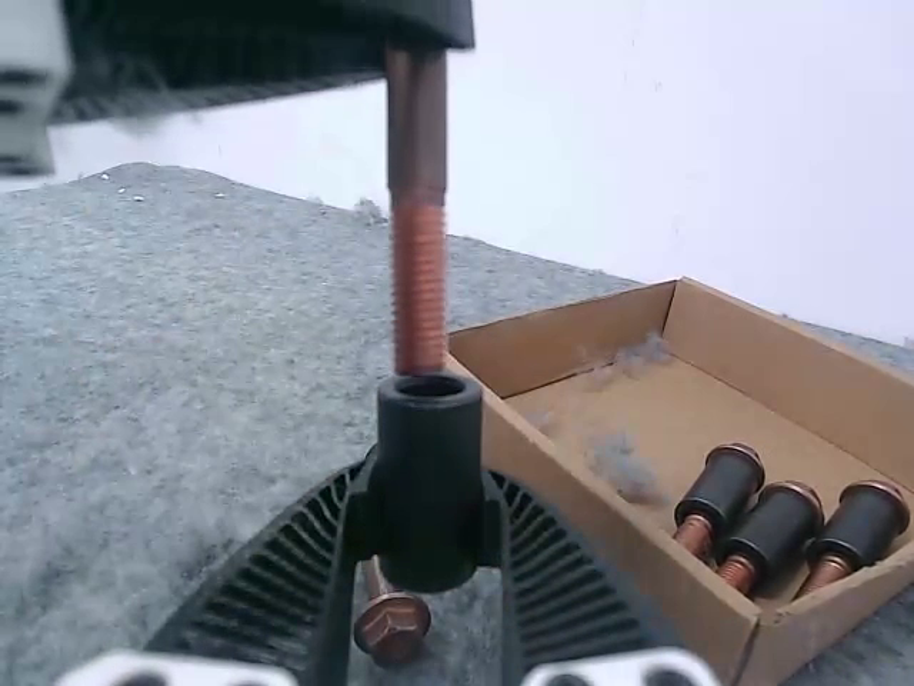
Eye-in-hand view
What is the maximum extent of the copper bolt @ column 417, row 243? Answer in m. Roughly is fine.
Around 0.05 meters
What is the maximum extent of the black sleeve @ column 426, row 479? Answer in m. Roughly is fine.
Around 0.04 meters
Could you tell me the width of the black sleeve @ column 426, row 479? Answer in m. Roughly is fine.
Around 0.02 meters
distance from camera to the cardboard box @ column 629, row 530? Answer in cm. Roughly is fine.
Around 17 centimeters
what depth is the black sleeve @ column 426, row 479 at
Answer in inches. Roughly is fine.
Around 4 inches
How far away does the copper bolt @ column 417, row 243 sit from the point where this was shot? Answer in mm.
Around 105 millimeters
